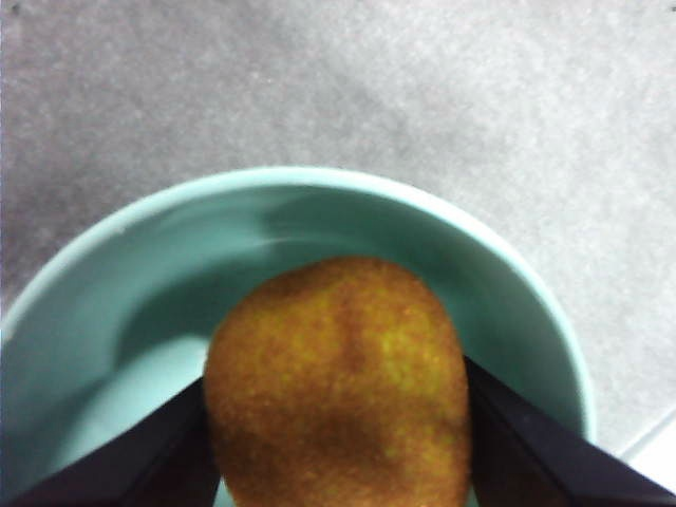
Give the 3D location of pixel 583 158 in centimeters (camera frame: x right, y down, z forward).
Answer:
(7.3, -2.9, 14.7)

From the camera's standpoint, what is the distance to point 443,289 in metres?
0.132

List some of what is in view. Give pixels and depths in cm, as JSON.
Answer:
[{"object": "fruit", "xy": [338, 381], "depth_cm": 7.9}]

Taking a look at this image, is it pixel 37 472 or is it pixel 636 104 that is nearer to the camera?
pixel 37 472

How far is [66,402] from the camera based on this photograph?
10.3 cm

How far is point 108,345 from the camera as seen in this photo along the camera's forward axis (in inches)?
4.40

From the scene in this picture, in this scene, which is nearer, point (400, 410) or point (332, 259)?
point (400, 410)

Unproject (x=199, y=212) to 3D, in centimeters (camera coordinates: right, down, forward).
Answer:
(-2.7, -0.8, 9.0)

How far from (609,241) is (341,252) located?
8.7 centimetres

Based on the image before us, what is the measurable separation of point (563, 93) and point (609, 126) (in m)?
0.018

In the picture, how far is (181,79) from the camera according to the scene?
0.131 metres

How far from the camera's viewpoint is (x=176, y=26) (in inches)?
5.07

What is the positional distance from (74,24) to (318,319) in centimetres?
10.6

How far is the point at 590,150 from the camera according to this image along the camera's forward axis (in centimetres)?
14.7

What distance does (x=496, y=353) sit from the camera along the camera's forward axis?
0.415 ft

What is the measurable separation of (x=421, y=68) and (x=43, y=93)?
103mm

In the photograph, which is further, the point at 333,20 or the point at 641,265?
the point at 641,265

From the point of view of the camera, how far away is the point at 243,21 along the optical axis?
130 mm
